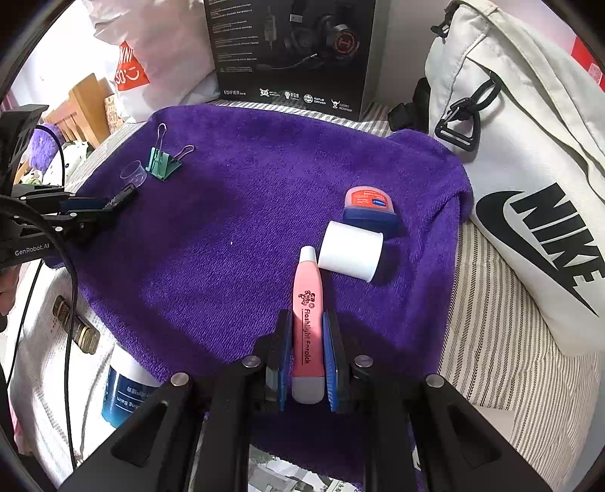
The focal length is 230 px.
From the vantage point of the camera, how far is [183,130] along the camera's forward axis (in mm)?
207

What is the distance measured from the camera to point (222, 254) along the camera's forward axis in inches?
5.72

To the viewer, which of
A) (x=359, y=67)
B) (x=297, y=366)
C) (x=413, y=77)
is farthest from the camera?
(x=413, y=77)

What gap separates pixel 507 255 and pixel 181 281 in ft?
0.794

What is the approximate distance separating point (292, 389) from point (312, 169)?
0.519ft

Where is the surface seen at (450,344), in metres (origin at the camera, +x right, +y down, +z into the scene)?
(0.092, 0.056, 0.121)

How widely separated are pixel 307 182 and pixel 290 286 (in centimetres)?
8.6

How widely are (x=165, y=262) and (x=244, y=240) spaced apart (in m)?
0.061

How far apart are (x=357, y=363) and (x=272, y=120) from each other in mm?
194

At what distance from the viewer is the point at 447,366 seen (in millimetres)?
114

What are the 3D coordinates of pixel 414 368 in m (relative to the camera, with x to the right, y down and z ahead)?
(0.049, 0.052, 0.091)

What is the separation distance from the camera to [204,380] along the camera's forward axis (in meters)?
0.071

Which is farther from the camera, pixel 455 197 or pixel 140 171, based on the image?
pixel 140 171

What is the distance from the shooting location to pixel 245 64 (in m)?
0.209

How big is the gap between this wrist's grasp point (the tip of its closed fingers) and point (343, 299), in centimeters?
2.3

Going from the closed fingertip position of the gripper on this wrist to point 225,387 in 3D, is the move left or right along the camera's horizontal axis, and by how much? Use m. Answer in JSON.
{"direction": "left", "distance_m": 0.028}

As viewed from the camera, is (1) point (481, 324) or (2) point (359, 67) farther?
(2) point (359, 67)

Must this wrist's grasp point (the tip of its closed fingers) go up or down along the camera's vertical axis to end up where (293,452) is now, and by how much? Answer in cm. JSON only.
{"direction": "down", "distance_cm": 5.9}

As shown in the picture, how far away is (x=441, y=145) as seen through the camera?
0.462 feet

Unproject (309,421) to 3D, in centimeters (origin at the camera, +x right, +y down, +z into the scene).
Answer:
(0.1, 8.3, 9.6)

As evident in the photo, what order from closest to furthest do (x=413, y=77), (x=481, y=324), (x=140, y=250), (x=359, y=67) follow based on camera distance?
(x=481, y=324), (x=140, y=250), (x=359, y=67), (x=413, y=77)

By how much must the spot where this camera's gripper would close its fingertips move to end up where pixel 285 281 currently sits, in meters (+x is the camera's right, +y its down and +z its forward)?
(-0.014, -0.022, 0.008)

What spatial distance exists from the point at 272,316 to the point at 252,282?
2.5cm

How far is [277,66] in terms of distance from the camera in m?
0.202

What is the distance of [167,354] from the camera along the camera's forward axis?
9.5 cm

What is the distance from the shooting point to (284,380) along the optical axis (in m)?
0.076

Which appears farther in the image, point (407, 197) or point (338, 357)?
point (407, 197)
